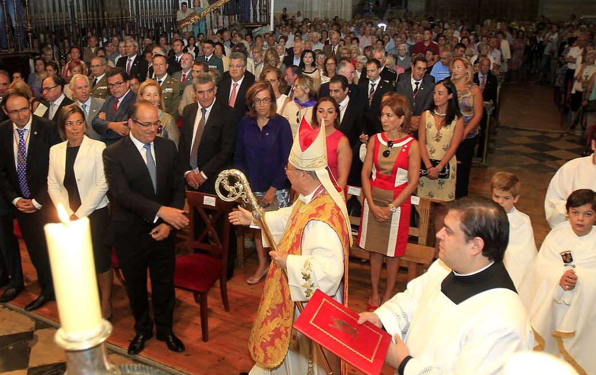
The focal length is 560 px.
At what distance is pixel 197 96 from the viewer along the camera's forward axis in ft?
16.6

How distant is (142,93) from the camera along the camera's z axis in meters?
5.04

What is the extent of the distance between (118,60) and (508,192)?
758cm

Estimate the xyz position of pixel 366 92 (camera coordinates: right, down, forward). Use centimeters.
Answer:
(78, -108, 641)

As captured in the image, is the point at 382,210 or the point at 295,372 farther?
the point at 382,210

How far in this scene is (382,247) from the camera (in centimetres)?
462

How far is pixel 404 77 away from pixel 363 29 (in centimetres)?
910

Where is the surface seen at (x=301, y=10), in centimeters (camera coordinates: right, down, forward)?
(15, -696, 2251)

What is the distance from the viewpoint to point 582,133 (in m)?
10.6

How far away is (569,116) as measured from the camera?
11501mm

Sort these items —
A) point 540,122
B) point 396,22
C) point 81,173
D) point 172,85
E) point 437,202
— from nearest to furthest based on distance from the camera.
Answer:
point 81,173, point 437,202, point 172,85, point 540,122, point 396,22

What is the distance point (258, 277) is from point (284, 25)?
11720 millimetres

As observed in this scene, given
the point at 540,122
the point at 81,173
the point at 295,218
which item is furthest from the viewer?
the point at 540,122

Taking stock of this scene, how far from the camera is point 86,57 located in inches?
432

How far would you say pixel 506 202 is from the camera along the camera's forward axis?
3347 millimetres

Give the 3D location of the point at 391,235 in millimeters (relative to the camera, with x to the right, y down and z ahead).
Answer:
(763, 393, 4574)

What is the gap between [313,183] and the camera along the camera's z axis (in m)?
3.05

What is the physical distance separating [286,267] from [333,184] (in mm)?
550

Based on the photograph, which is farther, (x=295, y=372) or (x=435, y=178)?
(x=435, y=178)

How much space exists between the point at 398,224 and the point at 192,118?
2.12 m

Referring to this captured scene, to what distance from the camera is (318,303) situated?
240 centimetres

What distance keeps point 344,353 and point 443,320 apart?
0.40 m

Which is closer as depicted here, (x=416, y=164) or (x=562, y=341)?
(x=562, y=341)
